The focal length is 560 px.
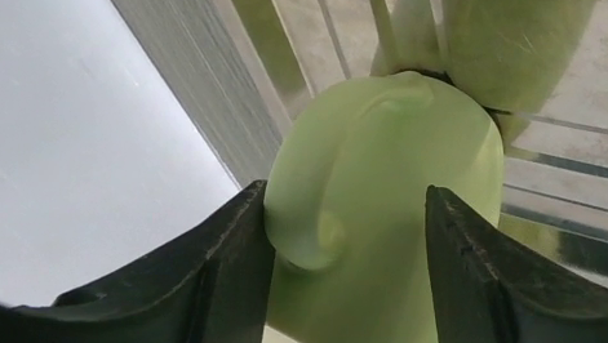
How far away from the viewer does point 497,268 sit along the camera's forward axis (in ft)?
0.276

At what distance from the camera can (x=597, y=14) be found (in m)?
0.137

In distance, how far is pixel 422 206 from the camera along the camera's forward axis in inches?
5.92

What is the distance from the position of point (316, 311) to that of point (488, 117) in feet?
0.298

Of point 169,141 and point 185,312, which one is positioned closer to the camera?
point 185,312

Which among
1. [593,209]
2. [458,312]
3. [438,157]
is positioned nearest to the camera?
[458,312]

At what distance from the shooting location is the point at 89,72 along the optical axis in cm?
31.0

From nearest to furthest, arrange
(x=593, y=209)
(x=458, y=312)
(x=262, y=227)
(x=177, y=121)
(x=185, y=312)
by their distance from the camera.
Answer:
1. (x=185, y=312)
2. (x=458, y=312)
3. (x=262, y=227)
4. (x=593, y=209)
5. (x=177, y=121)

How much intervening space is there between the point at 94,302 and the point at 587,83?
5.72 inches

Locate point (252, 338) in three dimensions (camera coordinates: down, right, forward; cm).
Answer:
(3.5, -1.0, 12.2)

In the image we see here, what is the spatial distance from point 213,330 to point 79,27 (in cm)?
25.1

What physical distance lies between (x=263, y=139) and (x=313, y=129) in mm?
147

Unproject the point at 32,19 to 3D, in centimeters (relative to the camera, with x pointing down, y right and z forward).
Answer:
(-7.4, -13.1, 27.7)

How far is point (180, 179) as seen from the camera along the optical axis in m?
0.383

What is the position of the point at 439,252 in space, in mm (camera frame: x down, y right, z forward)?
(17, 29, 120)

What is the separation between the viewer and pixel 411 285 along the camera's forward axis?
0.464ft

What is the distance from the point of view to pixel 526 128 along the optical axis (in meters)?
0.187

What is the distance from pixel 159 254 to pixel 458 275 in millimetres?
52

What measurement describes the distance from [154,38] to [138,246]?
153mm

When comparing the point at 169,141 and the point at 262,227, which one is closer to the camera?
the point at 262,227

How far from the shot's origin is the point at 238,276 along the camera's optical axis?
107mm

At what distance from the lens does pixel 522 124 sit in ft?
0.611

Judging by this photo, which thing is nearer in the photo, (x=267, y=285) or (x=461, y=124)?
(x=267, y=285)
